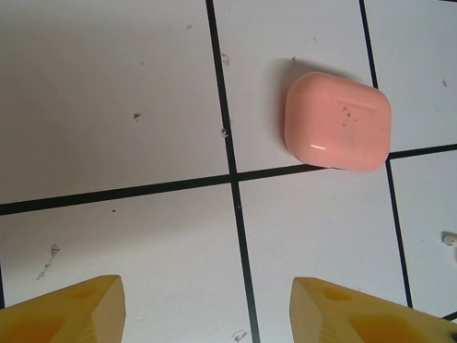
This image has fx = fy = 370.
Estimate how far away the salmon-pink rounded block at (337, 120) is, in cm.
17.7
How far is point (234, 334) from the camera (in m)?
0.161
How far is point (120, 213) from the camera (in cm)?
14.7
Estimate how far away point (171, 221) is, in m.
0.155
